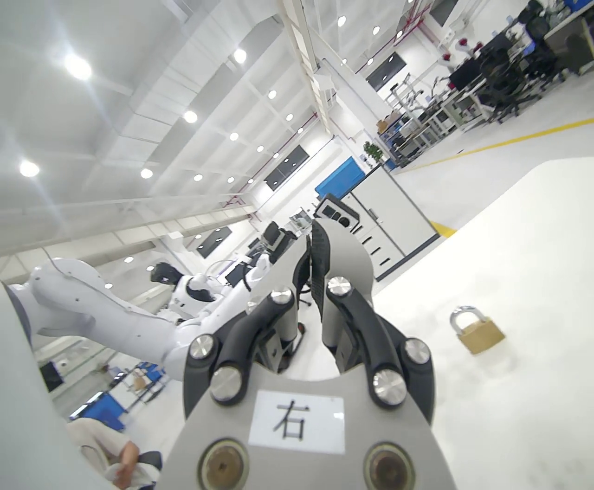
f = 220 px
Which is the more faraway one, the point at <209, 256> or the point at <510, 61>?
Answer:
point at <209, 256>
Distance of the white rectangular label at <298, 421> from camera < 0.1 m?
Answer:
yes
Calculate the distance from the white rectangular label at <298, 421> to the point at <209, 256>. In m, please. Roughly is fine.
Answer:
6.5
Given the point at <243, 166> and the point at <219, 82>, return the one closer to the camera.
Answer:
point at <219, 82>
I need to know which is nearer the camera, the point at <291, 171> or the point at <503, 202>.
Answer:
point at <503, 202>
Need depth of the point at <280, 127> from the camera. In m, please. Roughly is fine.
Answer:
6.0
